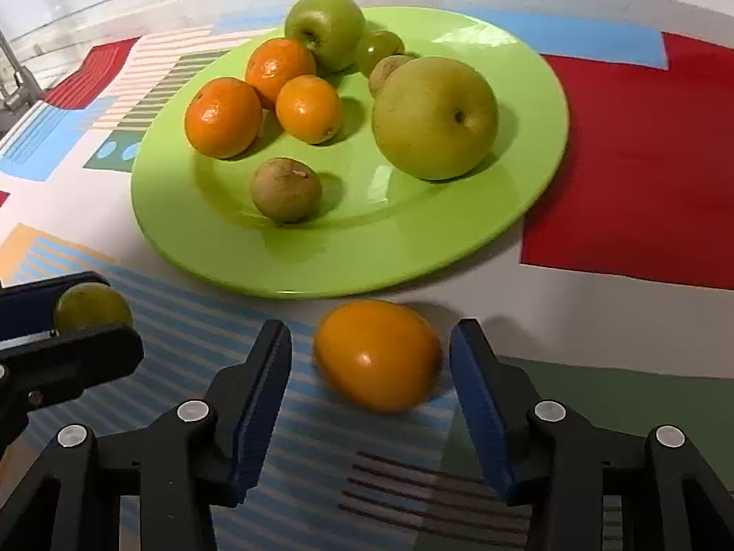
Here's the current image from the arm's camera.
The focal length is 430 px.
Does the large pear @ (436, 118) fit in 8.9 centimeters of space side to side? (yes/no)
Yes.
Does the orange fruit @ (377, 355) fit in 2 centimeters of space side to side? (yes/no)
No.
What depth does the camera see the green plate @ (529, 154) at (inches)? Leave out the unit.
6.3
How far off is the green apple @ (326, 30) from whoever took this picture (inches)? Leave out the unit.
8.6
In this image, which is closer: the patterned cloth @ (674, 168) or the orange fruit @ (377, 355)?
orange fruit
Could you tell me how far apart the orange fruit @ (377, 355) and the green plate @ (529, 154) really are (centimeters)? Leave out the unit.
10.1
